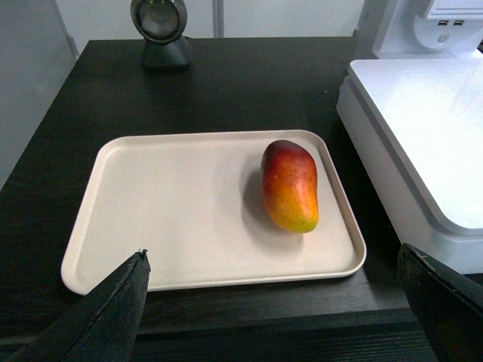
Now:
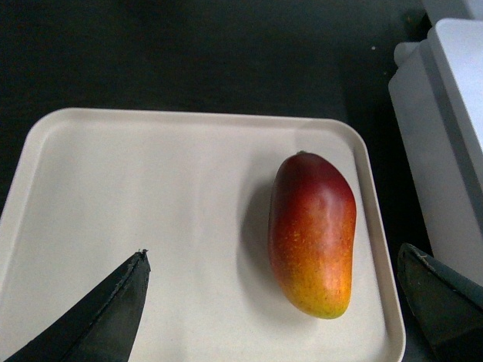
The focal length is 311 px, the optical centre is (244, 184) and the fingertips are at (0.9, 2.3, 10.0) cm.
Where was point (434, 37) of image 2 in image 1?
[351, 70]
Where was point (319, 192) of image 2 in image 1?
[289, 154]
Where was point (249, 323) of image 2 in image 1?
[254, 250]
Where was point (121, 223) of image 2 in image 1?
[161, 199]
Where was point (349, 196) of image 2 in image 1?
[309, 157]
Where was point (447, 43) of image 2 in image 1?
[359, 72]
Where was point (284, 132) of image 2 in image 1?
[268, 141]
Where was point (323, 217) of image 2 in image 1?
[292, 165]
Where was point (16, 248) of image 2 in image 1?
[91, 217]
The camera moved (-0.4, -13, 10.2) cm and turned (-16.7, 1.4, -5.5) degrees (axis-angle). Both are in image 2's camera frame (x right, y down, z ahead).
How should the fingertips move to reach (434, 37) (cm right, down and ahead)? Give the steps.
Match in image 1: (351, 70)
Lens distortion: small
Corrected for the turn = (351, 70) rotated by (16.7, -1.4, 5.5) degrees = (376, -34)
Shift in y = -34 − 37 = -71 px
Pixels from centre = -34 − 184 = -218 px
Depth = (focal length × move down − pixels from centre × move ahead) ÷ shift = (311 × (-13) − (-218) × 10.2) ÷ (-71) = (-4043 − (-2223.6)) ÷ (-71) = -1819.4 ÷ (-71) = 25.6 cm
Right of the camera ≈ 15.9 cm
Down from the camera ≈ -12.3 cm
Offset = (right, down, depth) − fingertips = (15.9, -12.3, 25.6) − (0.9, 2.3, 10.0) = (15.0, -14.6, 15.6) cm
Would closing now pinch that exact spot? no
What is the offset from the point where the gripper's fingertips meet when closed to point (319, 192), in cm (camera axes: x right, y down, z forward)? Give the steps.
Match in image 1: (289, 154)
Lens distortion: small
Corrected for the turn = (289, 154) rotated by (16.7, -1.4, 5.5) degrees = (292, 62)
Shift in y = 62 − 192 = -130 px
Pixels from centre = 62 − 184 = -122 px
Depth = (focal length × move down − pixels from centre × move ahead) ÷ shift = (311 × (-13) − (-122) × 10.2) ÷ (-130) = (-4043 − (-1244.4)) ÷ (-130) = -2798.6 ÷ (-130) = 21.5 cm
Right of the camera = (x − centre x) × depth ÷ focal length = (319 − 244) × 21.5 ÷ 311 = 5.2 cm
Down from the camera = (y − centre y) × depth ÷ focal length = (192 − 184) × 21.5 ÷ 311 = 0.6 cm
Offset = (right, down, depth) − fingertips = (5.2, 0.6, 21.5) − (0.9, 2.3, 10.0) = (4.3, -1.7, 11.5) cm
Would closing now pinch that exact spot? no
